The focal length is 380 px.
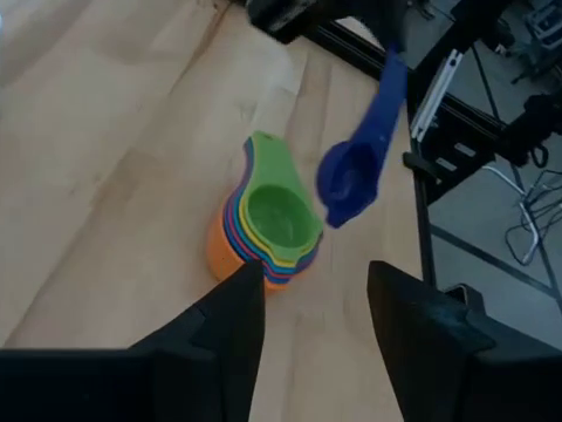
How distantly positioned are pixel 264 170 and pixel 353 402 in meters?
0.195

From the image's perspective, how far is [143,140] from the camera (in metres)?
0.347

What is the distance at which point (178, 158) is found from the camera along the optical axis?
1.160 feet

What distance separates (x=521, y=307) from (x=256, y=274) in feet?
7.483

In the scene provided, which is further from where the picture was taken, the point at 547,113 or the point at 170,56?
the point at 547,113

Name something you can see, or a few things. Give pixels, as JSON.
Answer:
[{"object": "dark blue measuring cup", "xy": [353, 179]}]

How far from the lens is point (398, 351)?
84 millimetres

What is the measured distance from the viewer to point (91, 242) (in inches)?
10.65

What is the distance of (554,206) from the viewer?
246.1 cm

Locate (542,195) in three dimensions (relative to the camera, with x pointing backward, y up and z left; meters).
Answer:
(-2.473, 0.106, -1.745)

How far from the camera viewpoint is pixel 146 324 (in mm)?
255

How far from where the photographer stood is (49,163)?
29.1 cm

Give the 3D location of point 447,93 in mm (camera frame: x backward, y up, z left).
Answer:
(-672, 211, -299)

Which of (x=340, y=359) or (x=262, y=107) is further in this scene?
(x=262, y=107)

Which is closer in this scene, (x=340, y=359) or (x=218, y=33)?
(x=340, y=359)

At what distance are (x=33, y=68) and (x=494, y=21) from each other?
59.0cm

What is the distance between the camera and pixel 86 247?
0.872 feet

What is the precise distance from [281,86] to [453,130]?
36.3 cm
